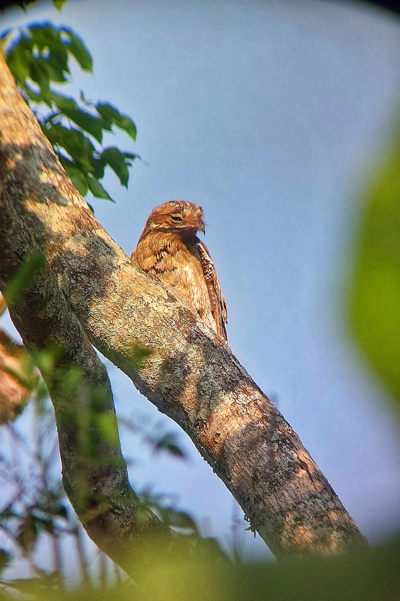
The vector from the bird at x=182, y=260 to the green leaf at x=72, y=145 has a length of 0.35 meters.
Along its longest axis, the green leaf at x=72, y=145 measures 0.08 meters.
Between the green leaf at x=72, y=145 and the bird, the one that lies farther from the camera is the bird.
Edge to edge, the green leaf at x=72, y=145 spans 0.05 meters.
